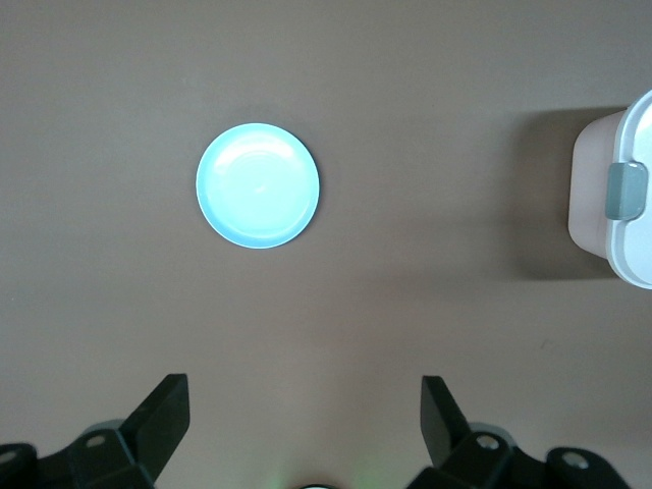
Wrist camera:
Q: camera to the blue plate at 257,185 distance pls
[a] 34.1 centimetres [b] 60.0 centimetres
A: [b]
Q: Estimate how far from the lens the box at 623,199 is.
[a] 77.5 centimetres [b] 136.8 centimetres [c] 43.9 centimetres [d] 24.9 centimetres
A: [c]
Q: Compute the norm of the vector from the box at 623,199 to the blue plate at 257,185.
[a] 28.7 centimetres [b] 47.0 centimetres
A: [b]
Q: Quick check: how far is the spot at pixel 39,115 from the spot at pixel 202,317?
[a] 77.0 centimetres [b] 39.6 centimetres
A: [b]
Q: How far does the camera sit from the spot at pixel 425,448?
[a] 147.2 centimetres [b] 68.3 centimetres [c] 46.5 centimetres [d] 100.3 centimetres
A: [b]
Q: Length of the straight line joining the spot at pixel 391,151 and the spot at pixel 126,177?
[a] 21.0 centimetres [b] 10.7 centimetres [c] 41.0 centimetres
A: [c]
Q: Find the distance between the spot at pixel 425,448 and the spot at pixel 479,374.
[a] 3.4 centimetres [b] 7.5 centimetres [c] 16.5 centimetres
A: [c]
